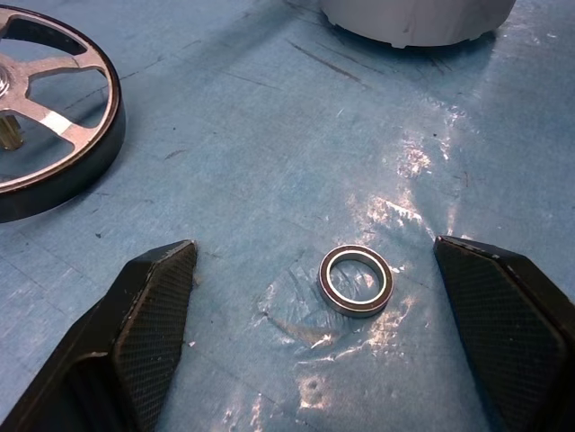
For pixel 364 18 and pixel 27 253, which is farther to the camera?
pixel 364 18

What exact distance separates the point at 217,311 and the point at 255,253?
2.1cm

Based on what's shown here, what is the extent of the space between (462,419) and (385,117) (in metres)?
0.110

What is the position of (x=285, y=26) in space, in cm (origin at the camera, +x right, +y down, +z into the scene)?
(-0.2, -10.4, 18.8)

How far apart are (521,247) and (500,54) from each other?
4.65 inches

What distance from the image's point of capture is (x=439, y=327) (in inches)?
3.79

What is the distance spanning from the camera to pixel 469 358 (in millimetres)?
91

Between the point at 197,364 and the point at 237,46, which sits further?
the point at 237,46

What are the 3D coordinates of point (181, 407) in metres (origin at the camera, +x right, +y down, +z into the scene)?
(-0.025, 0.043, 0.082)

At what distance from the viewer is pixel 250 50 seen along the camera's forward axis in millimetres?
174

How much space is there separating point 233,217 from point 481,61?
0.148 meters

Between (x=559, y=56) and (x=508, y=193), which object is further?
(x=559, y=56)

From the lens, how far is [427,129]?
0.469 feet

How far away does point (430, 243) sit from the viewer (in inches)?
4.40

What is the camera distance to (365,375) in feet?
0.294

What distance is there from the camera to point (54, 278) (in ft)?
0.334

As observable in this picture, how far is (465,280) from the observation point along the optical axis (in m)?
0.084
